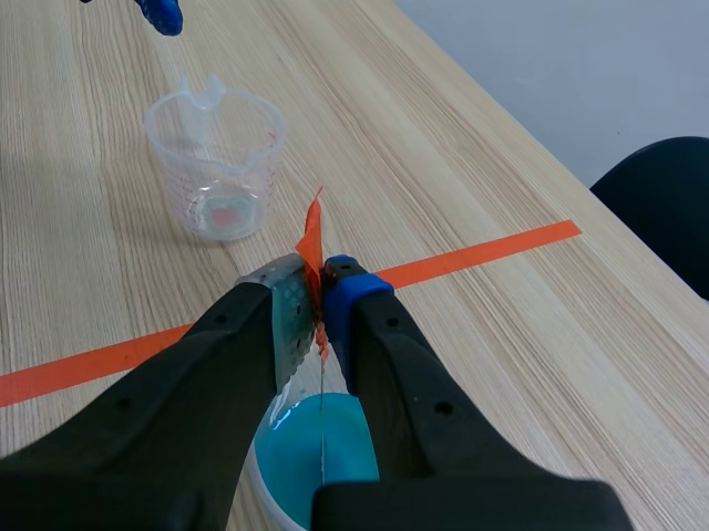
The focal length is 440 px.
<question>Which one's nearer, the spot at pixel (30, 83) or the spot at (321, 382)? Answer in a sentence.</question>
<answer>In the comparison between the spot at pixel (30, 83) and the spot at (321, 382), the closer to the camera is the spot at (321, 382).</answer>
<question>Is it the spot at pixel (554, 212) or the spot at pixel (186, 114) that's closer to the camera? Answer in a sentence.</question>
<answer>The spot at pixel (554, 212) and the spot at pixel (186, 114) differ in depth, and the closer of them is the spot at pixel (186, 114).</answer>
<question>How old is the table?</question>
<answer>The photo can't show how old the table is.</answer>
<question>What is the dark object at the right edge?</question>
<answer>It is a black, rounded object beyond the table, possibly the back of a chair.</answer>
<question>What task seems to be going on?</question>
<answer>The gripper seems to be holding a small orange item with a string above a container of blue liquid, perhaps to dip it.</answer>
